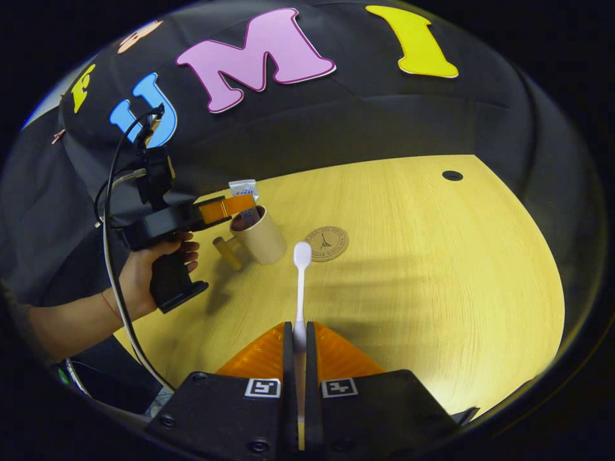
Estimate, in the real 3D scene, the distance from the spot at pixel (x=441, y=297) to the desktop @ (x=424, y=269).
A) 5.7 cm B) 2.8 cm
A
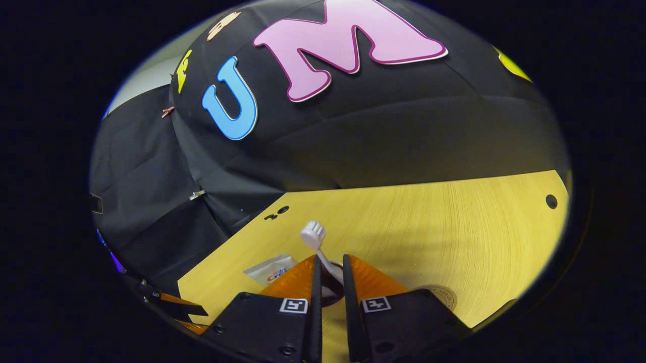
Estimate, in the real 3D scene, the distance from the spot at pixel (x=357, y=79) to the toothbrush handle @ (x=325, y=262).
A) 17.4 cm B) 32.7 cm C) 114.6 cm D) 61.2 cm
B
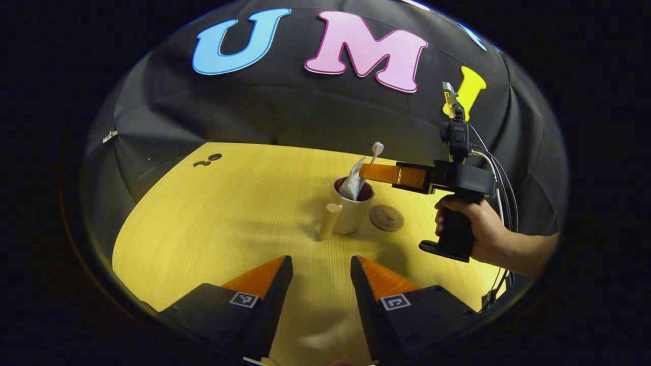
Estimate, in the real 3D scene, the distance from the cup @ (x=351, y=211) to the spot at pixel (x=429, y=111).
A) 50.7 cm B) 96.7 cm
A
